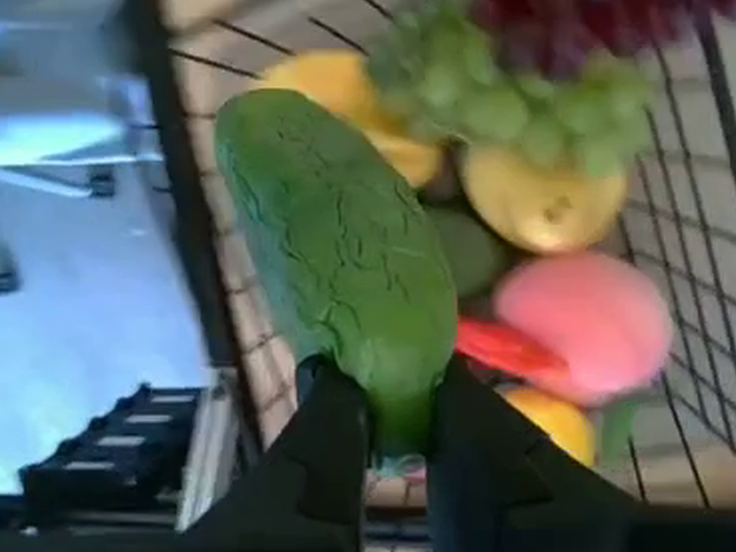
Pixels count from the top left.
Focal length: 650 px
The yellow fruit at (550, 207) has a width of 0.035 meters.
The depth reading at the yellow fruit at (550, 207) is 0.266 meters.
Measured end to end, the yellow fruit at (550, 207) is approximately 0.067 meters.
